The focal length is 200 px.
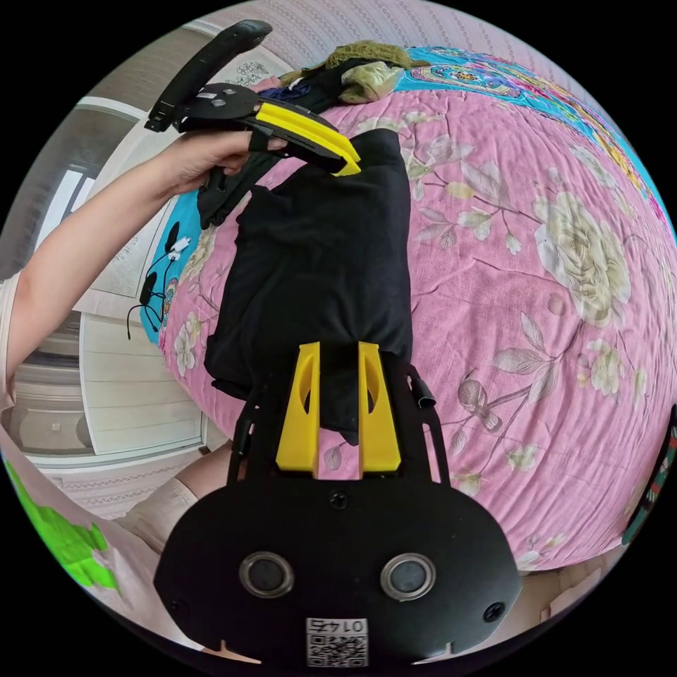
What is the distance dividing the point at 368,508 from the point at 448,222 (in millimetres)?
323

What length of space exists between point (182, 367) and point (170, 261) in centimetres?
48.4

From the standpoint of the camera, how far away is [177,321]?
0.48 m

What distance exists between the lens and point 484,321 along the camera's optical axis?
20.0cm

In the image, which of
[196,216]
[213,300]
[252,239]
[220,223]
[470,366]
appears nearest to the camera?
[470,366]

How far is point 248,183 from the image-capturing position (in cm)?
40.5

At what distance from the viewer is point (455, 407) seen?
0.20 m

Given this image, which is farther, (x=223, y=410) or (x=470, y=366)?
(x=223, y=410)

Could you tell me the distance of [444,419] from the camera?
0.662 feet

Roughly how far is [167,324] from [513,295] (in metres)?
0.90

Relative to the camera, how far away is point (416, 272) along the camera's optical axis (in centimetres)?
23.9

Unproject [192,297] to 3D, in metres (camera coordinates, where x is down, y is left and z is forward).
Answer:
(-0.126, 0.403, 0.440)

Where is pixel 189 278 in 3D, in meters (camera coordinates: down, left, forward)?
(-0.197, 0.454, 0.472)

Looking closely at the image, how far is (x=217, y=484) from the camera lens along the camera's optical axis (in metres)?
0.39

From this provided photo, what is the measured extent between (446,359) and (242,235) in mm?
449

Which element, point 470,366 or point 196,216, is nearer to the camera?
point 470,366

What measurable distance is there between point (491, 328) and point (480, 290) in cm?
5.1

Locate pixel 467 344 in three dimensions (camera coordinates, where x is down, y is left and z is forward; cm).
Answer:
(0.0, -15.1, 20.5)

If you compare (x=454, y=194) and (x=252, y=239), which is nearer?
(x=454, y=194)

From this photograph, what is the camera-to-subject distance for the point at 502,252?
196 millimetres

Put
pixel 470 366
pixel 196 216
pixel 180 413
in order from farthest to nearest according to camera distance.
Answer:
1. pixel 180 413
2. pixel 196 216
3. pixel 470 366

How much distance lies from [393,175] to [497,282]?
0.21 m

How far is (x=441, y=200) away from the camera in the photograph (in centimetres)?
23.1
